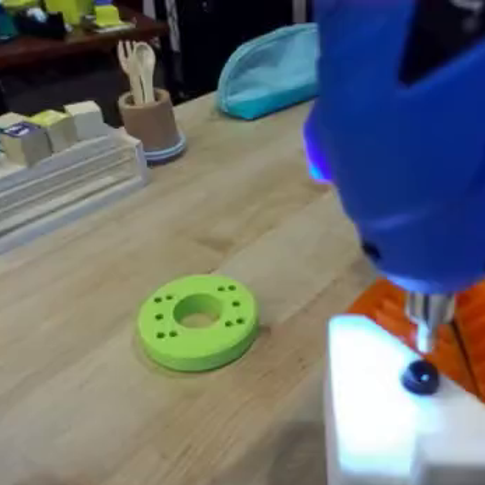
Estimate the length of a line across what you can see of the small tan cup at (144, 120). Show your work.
Physical span ≈ 5.8 cm
Opposite edges: (123, 125), (174, 114)
Span in pixels = √((174 − 123)² + (125 − 114)²) = 52 px
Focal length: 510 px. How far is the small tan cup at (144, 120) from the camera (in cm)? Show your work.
Distance = focal length × physical span ÷ span in pixels = 510 × 5.8 ÷ 52 = 56.9 cm
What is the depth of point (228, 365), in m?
0.367
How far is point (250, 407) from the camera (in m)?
0.340
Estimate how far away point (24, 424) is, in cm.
32.6
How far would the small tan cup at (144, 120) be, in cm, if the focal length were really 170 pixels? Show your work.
Distance = focal length × physical span ÷ span in pixels = 170 × 5.8 ÷ 52 = 19.0 cm
